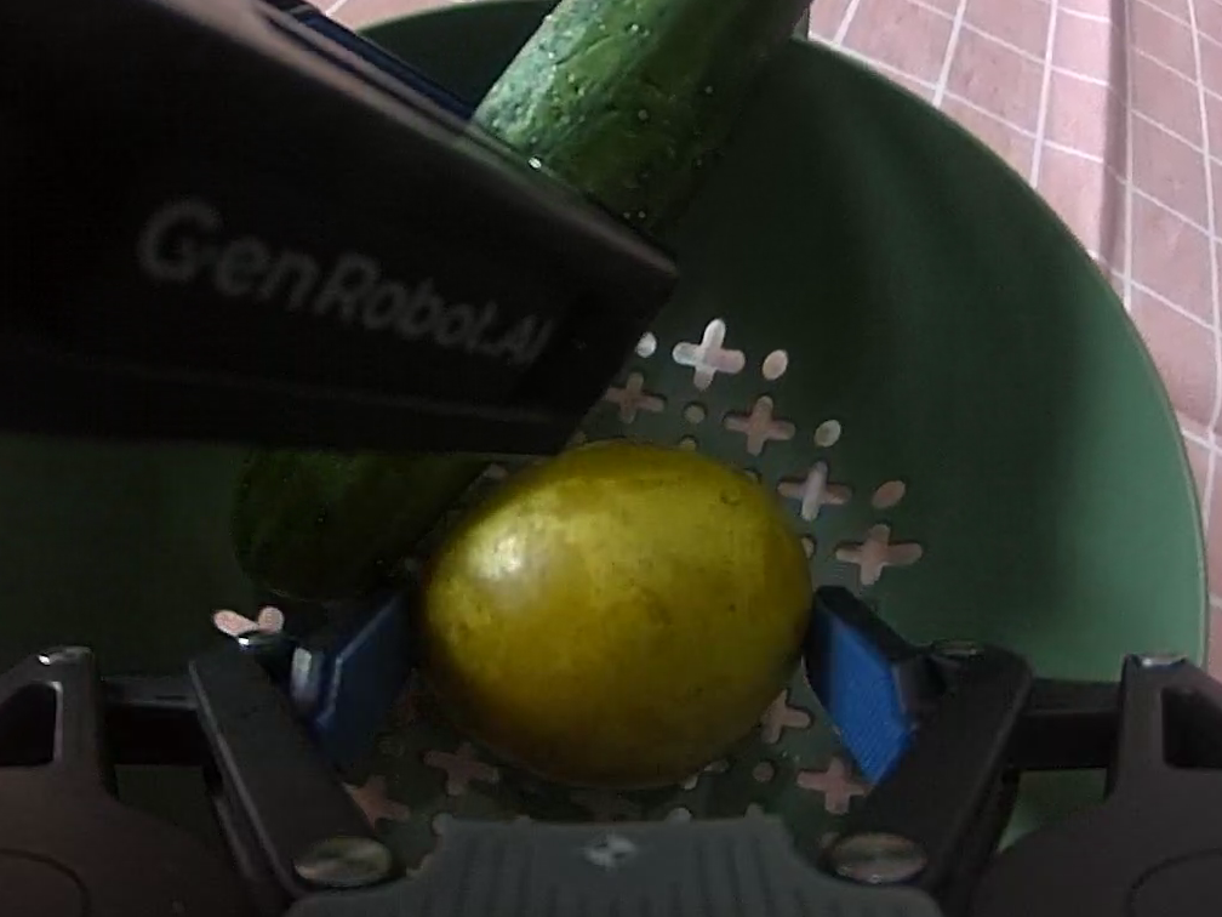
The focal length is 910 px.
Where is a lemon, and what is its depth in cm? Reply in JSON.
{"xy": [614, 608], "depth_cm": 11.1}
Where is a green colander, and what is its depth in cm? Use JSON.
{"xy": [1050, 342], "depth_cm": 16.1}
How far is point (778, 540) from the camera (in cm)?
12.2
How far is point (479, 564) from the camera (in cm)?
11.8
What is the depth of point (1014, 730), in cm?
7.8
